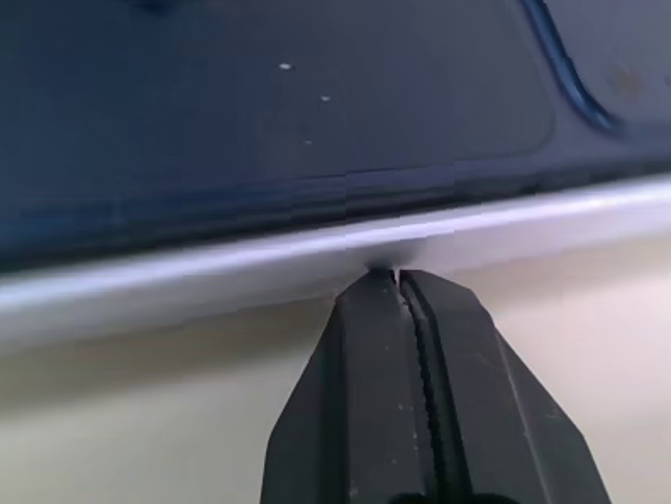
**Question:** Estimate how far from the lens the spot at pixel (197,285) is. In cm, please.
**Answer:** ~8.4 centimeters

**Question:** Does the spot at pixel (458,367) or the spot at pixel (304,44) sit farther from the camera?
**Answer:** the spot at pixel (304,44)

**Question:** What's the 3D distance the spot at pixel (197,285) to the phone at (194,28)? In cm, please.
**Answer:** ~3.5 centimeters

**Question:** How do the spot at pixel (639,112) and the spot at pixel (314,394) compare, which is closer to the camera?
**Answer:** the spot at pixel (314,394)

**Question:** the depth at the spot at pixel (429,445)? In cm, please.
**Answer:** ~6.3 centimeters

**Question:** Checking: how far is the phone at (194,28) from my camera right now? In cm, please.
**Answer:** ~9.0 centimeters

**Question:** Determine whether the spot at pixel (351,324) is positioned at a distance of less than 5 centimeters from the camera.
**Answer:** no

